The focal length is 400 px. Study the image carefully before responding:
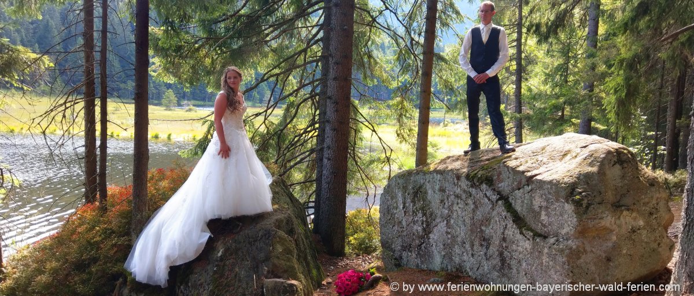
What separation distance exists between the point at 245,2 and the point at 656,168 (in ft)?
46.1

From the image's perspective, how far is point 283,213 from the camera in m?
5.82

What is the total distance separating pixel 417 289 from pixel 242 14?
21.0 feet

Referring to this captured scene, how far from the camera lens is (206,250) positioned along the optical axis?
5.37 metres

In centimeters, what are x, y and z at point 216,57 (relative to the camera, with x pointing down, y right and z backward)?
(-193, -278, -855)

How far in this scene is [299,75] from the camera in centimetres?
1195

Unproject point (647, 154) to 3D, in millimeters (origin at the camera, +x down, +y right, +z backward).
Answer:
(261, 11295, -15109)

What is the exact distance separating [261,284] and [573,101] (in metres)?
9.76

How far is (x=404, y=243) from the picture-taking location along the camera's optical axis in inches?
246

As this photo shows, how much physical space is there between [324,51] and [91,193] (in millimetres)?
5625

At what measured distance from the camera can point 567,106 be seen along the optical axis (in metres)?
12.7

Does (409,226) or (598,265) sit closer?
(598,265)

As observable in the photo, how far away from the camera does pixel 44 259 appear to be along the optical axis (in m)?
6.52

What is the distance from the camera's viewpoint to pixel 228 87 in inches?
216

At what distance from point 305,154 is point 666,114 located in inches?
511

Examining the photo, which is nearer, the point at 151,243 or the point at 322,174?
the point at 151,243

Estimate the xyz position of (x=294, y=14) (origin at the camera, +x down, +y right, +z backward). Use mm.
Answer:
(-3041, -1196, -9188)

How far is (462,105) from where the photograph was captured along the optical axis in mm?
14234

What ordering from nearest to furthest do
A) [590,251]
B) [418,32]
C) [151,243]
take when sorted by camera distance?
[590,251] < [151,243] < [418,32]

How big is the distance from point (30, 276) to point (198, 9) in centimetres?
516

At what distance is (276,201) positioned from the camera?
645cm

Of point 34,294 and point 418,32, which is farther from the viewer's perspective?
point 418,32

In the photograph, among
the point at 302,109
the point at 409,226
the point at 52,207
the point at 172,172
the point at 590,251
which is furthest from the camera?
the point at 52,207
